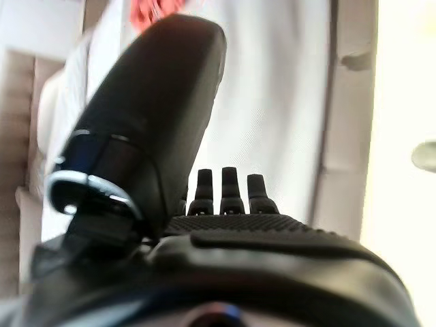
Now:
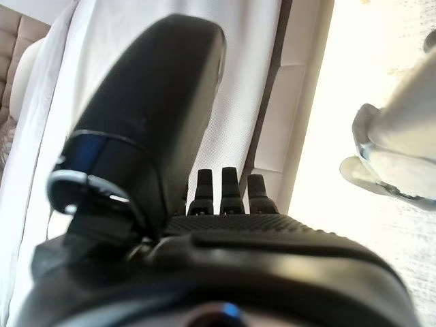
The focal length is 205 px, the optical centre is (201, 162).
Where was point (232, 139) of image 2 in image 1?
[304, 142]
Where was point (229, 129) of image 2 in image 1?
[299, 132]
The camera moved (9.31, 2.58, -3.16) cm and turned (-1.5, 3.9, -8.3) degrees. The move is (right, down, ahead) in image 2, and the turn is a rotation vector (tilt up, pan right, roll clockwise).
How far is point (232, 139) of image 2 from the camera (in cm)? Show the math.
In image 1: (304, 142)
Lens distortion: small
Without the rotation = (304, 142) rotated by (1.5, -3.9, 8.3) degrees = (289, 151)
Disparity in x = 289 - 232 = 57 px
Pixels from centre = 289 - 201 = 88 px
Depth = (focal length * move right - pixels from centre * move ahead) / disparity = (205 * 9.31 - 88 * (-3.16)) / 57 = (1908.55 - (-278.08)) / 57 = 2186.63 / 57 = 38.4 cm
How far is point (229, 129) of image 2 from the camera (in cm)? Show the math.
In image 1: (299, 132)
Lens distortion: small
Without the rotation = (299, 132) rotated by (1.5, -3.9, 8.3) degrees = (286, 141)
Disparity in x = 286 - 229 = 57 px
Pixels from centre = 286 - 201 = 85 px
Depth = (focal length * move right - pixels from centre * move ahead) / disparity = (205 * 9.31 - 85 * (-3.16)) / 57 = (1908.55 - (-268.6)) / 57 = 2177.15 / 57 = 38.2 cm
